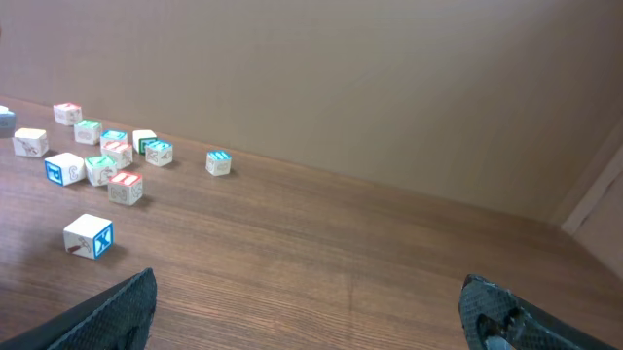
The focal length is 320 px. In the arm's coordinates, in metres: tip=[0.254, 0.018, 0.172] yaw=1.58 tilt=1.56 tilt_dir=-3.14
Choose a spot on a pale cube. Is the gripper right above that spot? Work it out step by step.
Pale cube: at (90, 232)
Where the gripper would land: below the image
Offset right in the image ≈ -0.182 m
Offset up in the image ≈ 0.179 m
Image right, in the arm's axes = (cos(yaw), sin(yaw)) = (cos(1.58), sin(1.58)) = (-0.009, 1.000)
Image up, in the arm's axes = (-sin(yaw), cos(yaw)) = (-1.000, -0.009)
Move = offset right × image right + offset up × image up = -0.182 × (-0.009, 1.000) + 0.179 × (-1.000, -0.009) = (-0.177, -0.184) m
Target = tip + move = (0.254, 0.018) + (-0.177, -0.184) = (0.077, -0.166) m
Distance to move = √((-0.177)² + (-0.184)²) = 0.255 m
Lined up (within 0.02 m)? 0.255 ≥ 0.02, so no
